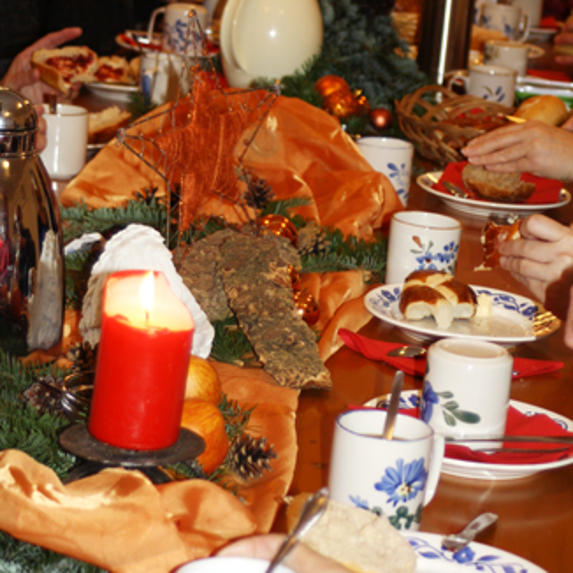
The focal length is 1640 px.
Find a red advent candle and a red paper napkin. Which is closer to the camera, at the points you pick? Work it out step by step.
Red advent candle: at (141, 362), depth ≈ 119.9 cm
Red paper napkin: at (422, 362), depth ≈ 156.3 cm
Compare the depths: 119.9 < 156.3
Answer: red advent candle
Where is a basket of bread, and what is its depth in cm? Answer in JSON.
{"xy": [463, 118], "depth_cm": 232.9}
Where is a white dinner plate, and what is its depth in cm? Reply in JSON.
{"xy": [496, 466], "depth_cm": 135.8}
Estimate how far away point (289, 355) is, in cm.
147.8
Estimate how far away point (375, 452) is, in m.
1.240
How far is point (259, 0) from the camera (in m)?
2.311
